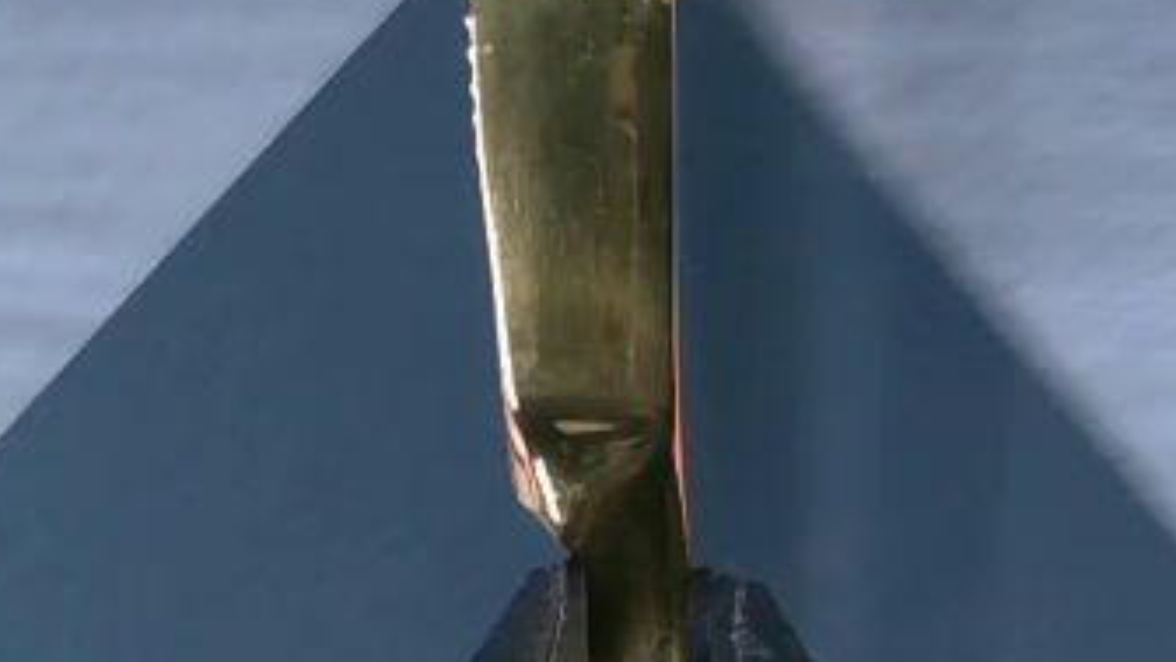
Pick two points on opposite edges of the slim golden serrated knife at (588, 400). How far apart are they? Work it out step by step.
Physical size ≈ 1.6 cm
Opposite edges: (506, 405), (674, 396)
Size in the image = sqrt((674 - 506)^2 + (405 - 396)^2) = 168 px
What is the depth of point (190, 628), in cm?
24.2
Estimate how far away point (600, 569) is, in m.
0.140
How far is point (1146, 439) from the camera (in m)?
0.196
